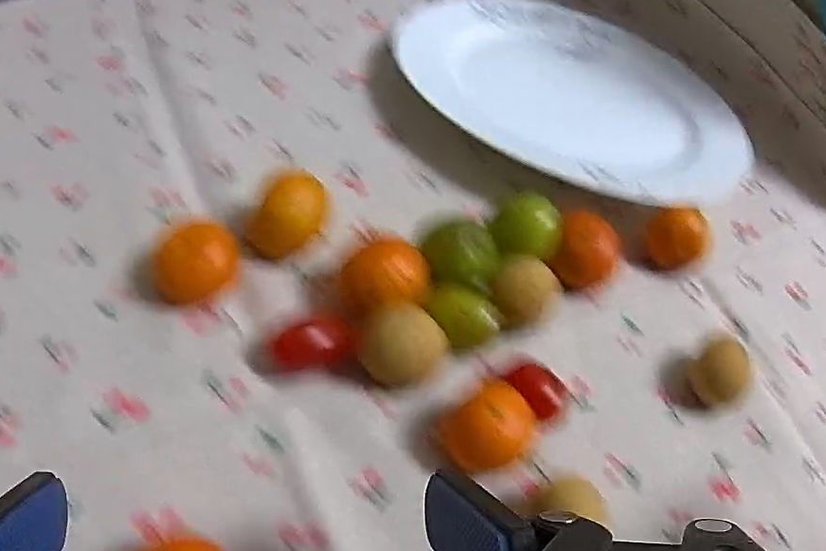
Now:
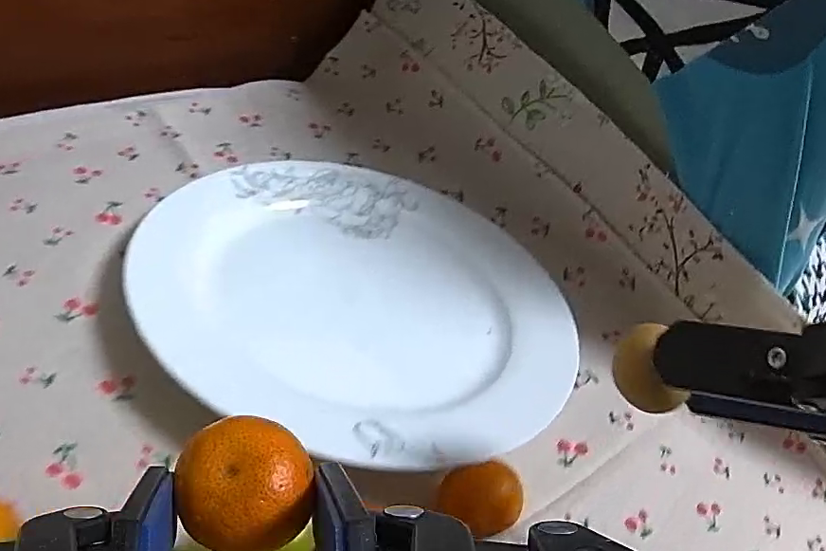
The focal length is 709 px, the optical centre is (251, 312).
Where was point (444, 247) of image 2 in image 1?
[642, 74]
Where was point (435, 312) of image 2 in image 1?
[637, 115]
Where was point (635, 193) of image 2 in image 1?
[795, 44]
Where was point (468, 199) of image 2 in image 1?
[659, 47]
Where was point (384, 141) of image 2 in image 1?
out of view
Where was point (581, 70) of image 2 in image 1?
out of view
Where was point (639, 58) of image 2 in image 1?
out of view
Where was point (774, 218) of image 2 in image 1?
out of view
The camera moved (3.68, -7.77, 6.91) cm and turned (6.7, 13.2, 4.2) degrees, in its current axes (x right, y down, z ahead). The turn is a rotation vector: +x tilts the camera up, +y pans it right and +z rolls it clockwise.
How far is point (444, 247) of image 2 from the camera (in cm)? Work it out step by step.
Match in image 1: (642, 74)
Lens distortion: too large to triangulate
Estimated depth ≈ 35.2 cm
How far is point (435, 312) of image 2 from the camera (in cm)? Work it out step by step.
Match in image 1: (637, 115)
Lens distortion: too large to triangulate
Estimated depth ≈ 31.6 cm
